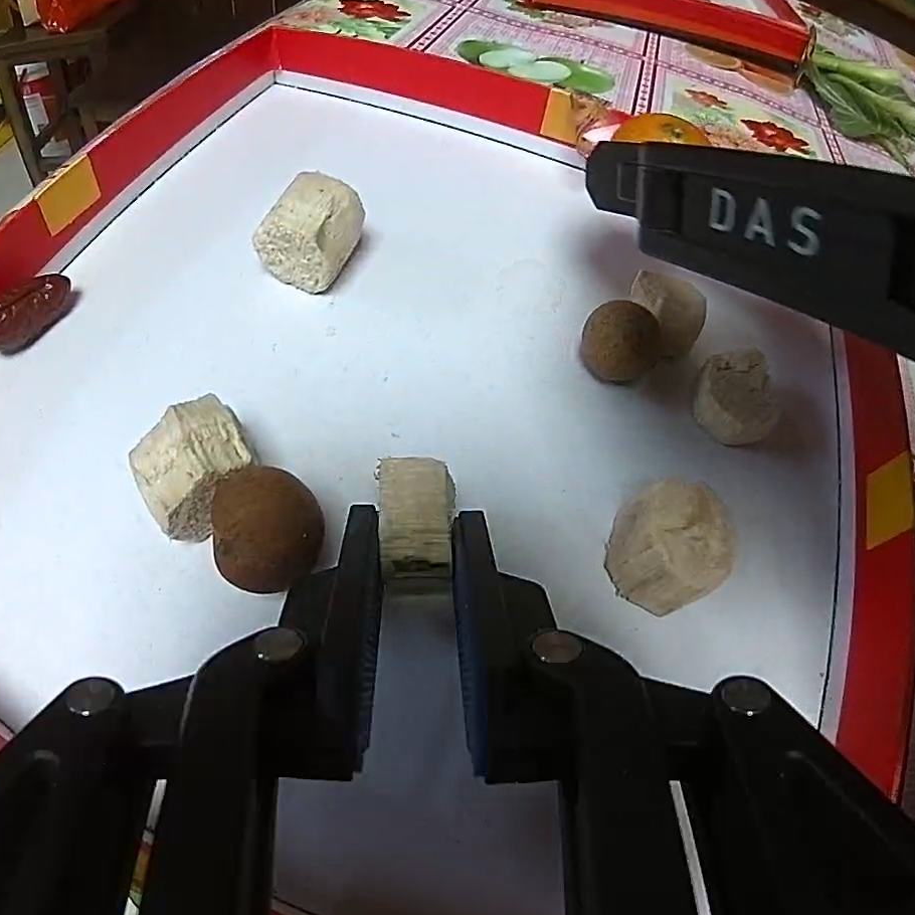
If this photo were rotated 90 degrees counterclockwise, would the red date be above or below the small pale cut block at (416,516)? -> below
Which way do you tap the red date, left or right in this view, to open the gap between it and the brown round fruit at (265,528)? -> left
If I tell someone standing where the camera is to look left of the brown round fruit at (265,528) to find the small pale cut block at (416,516), is that correct advice? -> no
